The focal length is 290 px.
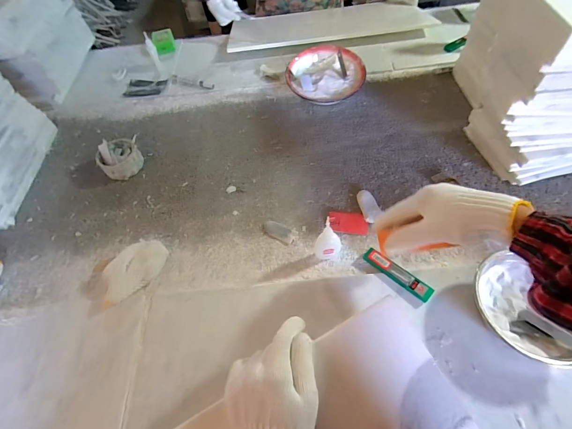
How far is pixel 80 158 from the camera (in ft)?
2.283

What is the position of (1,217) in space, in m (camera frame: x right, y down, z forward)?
(-0.566, 0.006, 0.581)

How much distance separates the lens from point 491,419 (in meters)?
0.360

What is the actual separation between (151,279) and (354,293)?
339 mm

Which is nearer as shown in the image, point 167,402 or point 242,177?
point 167,402

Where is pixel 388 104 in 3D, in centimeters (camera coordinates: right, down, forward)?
(25.1, -27.1, 71.5)

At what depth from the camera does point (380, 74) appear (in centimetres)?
78.0

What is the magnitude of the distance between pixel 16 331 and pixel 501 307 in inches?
28.83

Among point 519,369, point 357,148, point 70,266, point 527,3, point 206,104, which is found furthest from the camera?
point 206,104

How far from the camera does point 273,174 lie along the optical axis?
0.620 m

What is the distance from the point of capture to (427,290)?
43.9cm

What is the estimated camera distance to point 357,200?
55.9 centimetres

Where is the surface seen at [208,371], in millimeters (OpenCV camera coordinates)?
(-110, 223, 414)

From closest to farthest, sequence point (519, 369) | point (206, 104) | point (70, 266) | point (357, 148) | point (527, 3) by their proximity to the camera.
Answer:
point (519, 369), point (527, 3), point (70, 266), point (357, 148), point (206, 104)

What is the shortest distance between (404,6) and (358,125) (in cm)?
59.5

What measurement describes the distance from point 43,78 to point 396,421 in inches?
41.17

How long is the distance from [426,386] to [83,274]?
56.1 cm

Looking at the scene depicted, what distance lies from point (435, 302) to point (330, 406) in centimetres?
22.8

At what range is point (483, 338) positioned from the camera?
16.23 inches

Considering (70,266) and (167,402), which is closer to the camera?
(167,402)

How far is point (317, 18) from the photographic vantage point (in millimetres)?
1036

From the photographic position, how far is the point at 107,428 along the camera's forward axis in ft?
1.274

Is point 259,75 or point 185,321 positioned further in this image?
point 259,75
